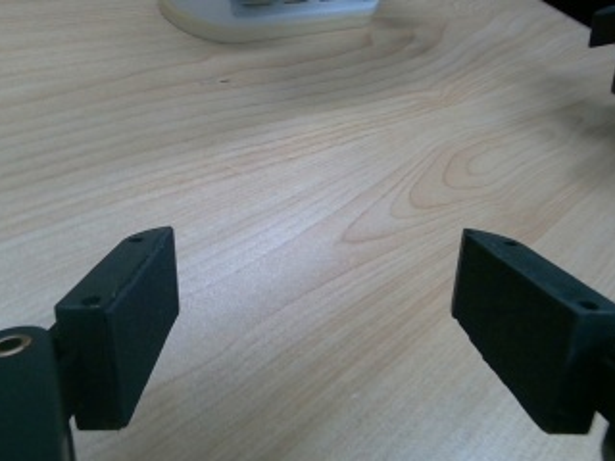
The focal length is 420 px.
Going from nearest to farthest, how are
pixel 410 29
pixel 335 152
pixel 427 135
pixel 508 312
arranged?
pixel 508 312
pixel 335 152
pixel 427 135
pixel 410 29

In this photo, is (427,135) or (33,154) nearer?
(33,154)

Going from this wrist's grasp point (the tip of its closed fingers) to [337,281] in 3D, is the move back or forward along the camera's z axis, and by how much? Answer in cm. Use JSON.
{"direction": "forward", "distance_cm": 4.1}

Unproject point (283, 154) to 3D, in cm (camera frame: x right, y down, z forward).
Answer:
(-1.1, -3.5, 19.0)

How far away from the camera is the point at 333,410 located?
0.12 metres

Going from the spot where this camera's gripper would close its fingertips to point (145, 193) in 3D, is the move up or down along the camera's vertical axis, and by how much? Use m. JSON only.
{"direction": "up", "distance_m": 0.022}

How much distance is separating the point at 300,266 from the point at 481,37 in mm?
313

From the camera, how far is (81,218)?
0.14 metres

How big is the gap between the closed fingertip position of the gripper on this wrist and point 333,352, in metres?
0.04

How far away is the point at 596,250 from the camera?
21.8 centimetres

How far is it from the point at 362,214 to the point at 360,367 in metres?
0.07

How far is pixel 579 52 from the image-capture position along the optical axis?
41.6cm

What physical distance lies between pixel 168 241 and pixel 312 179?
0.10 m

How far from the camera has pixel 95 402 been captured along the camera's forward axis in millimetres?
65

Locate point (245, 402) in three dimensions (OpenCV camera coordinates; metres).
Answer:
(-0.018, 0.049, 0.118)

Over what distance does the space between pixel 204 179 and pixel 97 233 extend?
0.155ft

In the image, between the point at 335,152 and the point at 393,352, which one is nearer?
the point at 393,352

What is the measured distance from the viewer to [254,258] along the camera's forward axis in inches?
5.91

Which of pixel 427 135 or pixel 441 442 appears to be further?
pixel 427 135

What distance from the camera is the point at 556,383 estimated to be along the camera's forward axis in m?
0.07

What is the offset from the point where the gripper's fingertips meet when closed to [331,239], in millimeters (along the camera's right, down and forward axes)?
(8, -4, 53)

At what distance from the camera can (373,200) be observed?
0.620ft

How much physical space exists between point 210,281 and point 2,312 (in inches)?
2.38

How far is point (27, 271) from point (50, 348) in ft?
0.26

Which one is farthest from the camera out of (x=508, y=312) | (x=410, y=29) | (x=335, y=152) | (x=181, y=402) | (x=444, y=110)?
(x=410, y=29)

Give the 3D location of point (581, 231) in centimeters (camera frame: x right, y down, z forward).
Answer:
(14.0, 0.0, 22.4)

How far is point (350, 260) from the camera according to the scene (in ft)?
0.54
